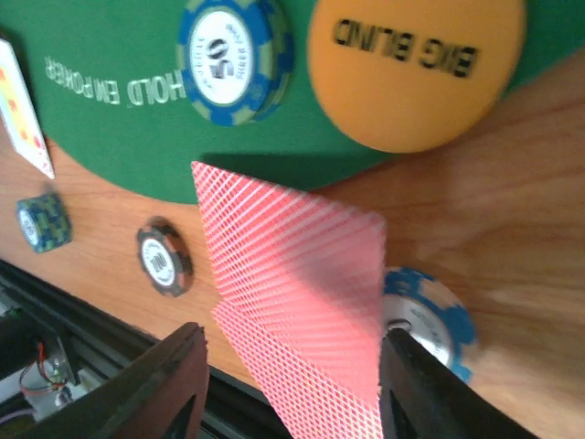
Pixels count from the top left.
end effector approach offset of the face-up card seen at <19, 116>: 17.1 cm
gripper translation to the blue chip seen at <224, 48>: left 2.2 cm, up 7.2 cm, forward 4.4 cm
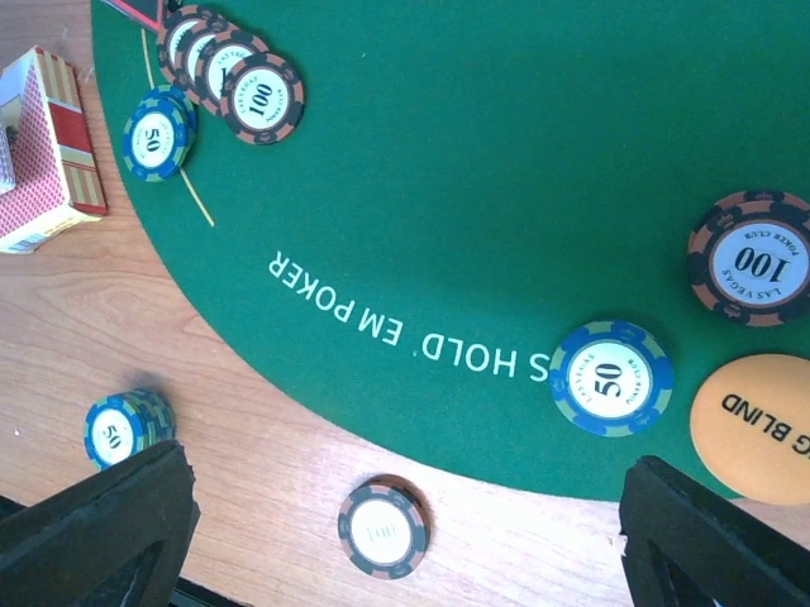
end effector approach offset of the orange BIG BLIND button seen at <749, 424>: 5.9 cm
